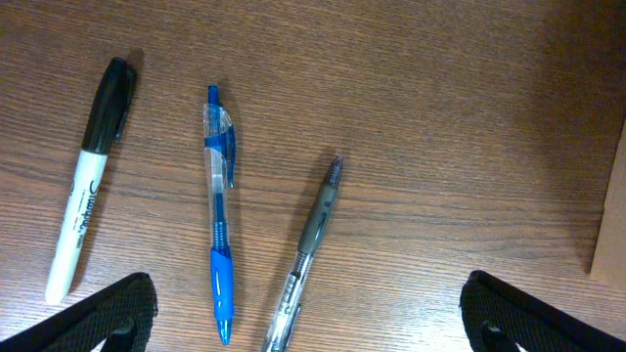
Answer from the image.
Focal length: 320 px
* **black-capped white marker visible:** 1
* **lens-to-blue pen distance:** 17.2 cm
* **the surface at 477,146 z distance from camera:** 19.0 cm
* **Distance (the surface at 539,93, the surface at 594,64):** 3.9 cm
